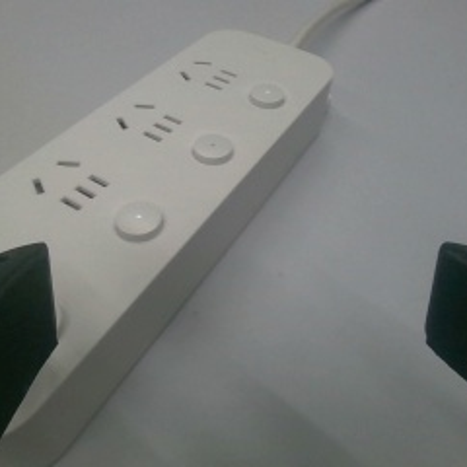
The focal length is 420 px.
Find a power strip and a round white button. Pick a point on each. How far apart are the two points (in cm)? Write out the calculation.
Power strip: at (139, 193), depth ~ 13.8 cm
Round white button: at (139, 218), depth ~ 12.8 cm
Offset in the image plane ~ 0.9 cm
Depth offset = 13.8 - 12.8 = 1.0 cm
Distance = sqrt(offset in the image plane**2 + depth offset**2) = sqrt(0.9**2 + 1.0**2) = 1.3 cm
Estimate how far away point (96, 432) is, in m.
0.119
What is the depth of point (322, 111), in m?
0.195
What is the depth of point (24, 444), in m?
0.096
